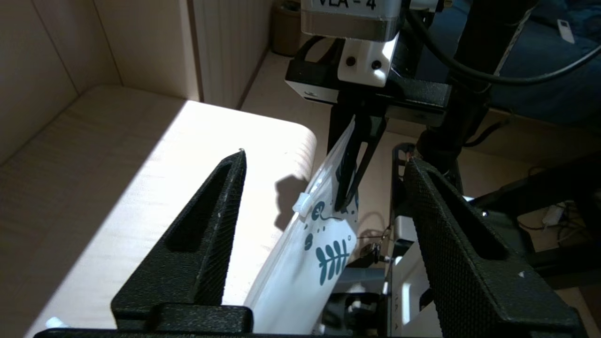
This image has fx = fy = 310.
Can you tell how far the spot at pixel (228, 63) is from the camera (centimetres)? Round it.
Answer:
Looks like 125 centimetres.
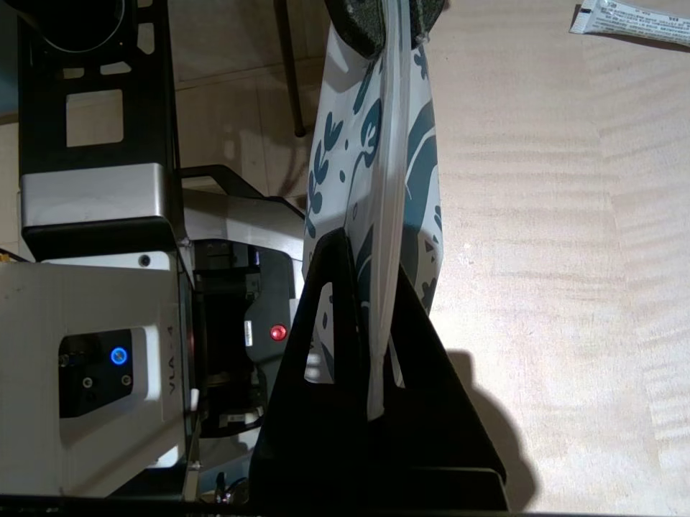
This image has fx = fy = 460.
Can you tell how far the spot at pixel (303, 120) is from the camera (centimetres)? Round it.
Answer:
Looks like 105 centimetres.
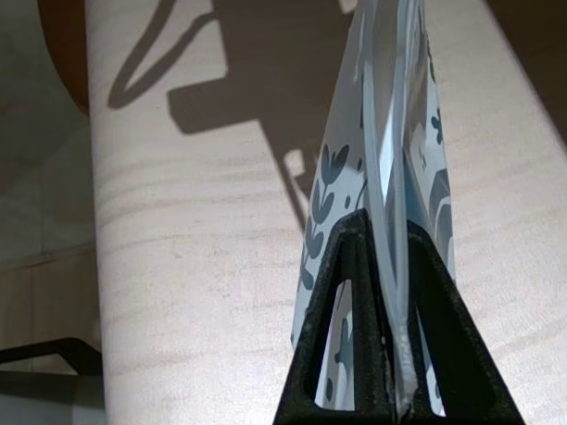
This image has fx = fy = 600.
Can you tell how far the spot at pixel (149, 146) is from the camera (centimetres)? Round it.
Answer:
Looks like 28 centimetres.
